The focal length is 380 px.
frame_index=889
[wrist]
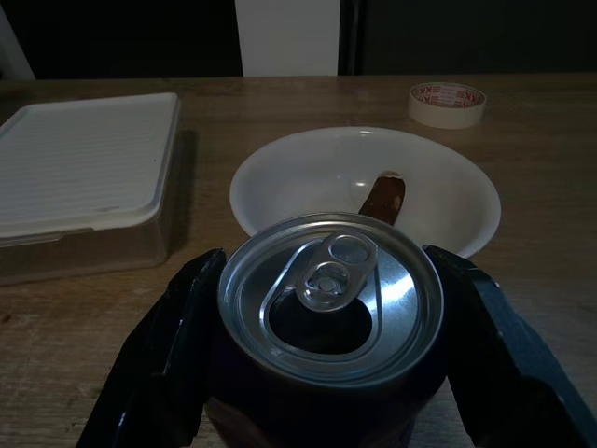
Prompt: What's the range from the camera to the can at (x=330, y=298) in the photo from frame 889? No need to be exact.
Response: It's 79 millimeters away.

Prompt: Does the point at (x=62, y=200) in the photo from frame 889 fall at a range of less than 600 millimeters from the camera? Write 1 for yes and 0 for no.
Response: 1

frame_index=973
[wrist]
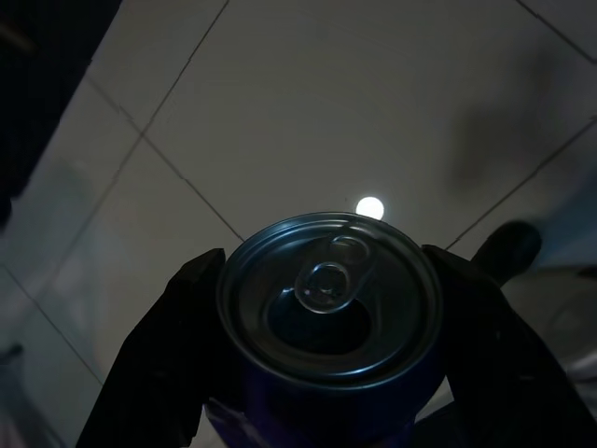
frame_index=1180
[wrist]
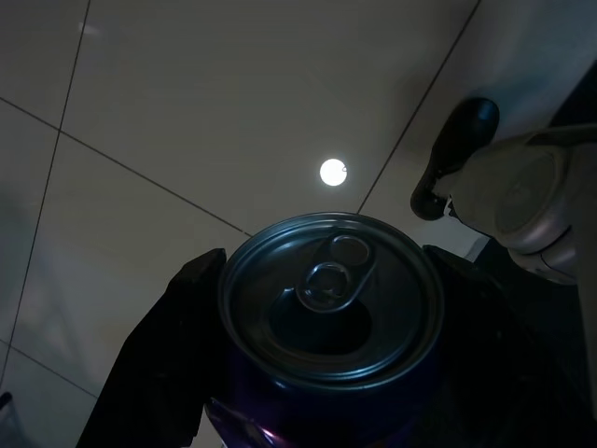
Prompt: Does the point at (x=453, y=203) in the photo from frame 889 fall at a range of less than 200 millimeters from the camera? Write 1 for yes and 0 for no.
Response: 0

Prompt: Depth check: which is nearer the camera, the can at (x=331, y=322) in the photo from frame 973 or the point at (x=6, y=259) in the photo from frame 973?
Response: The can at (x=331, y=322) in the photo from frame 973 is closer to the camera.

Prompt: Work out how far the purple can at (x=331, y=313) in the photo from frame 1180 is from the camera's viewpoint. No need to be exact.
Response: 77 millimeters from the camera.

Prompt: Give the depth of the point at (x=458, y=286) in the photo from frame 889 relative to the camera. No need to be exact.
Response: 78 millimeters, roughly.

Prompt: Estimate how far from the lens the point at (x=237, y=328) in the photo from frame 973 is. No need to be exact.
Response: Close to 76 millimeters.

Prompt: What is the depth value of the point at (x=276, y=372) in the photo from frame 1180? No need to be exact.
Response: Roughly 66 millimeters from the viewpoint.

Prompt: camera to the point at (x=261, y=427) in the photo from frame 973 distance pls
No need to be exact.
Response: Around 73 millimeters.

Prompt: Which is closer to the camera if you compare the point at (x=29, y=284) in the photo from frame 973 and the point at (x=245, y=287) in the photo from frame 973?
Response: The nearer one is the point at (x=245, y=287) in the photo from frame 973.

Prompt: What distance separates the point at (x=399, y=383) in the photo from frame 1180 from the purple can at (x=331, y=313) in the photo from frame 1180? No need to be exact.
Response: approx 18 millimeters

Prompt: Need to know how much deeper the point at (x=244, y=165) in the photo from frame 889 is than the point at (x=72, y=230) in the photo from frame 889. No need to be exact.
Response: By about 47 millimeters.

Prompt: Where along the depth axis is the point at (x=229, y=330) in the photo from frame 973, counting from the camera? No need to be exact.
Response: Close to 74 millimeters.

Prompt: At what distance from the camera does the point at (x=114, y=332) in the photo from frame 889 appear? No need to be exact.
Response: 225 millimeters.

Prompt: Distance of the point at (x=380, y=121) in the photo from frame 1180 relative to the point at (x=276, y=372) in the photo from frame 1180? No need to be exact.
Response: I'd say 505 millimeters.

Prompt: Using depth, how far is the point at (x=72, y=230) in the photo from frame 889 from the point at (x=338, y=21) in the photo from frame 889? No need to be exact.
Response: roughly 504 millimeters

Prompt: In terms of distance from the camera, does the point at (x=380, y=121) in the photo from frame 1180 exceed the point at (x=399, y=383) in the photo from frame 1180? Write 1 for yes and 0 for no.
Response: 1

